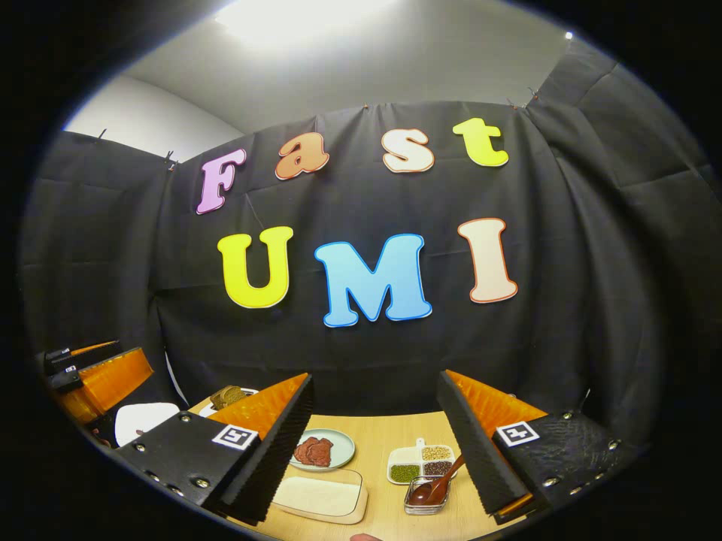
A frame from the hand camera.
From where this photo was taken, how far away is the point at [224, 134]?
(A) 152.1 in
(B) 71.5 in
(B)
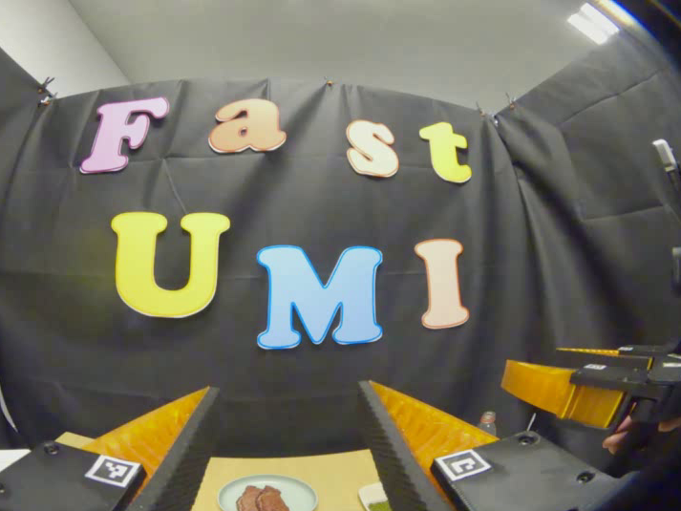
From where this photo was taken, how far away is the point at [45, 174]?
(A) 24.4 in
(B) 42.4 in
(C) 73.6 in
(A)
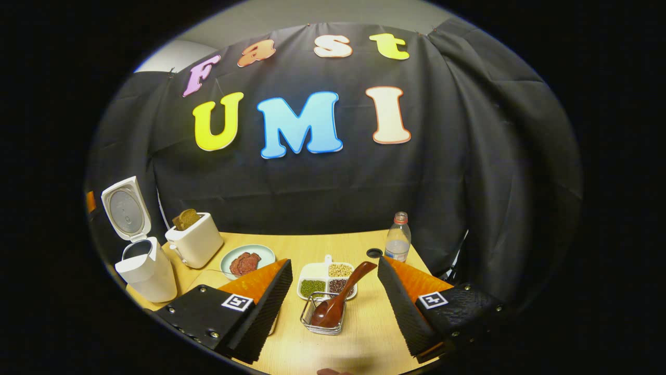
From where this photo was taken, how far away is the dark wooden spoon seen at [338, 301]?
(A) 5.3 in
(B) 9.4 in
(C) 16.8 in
(B)
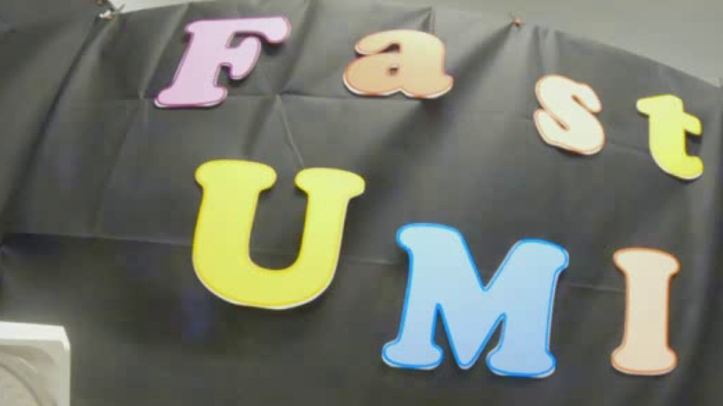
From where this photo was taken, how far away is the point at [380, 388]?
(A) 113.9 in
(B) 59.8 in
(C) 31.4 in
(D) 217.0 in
(C)
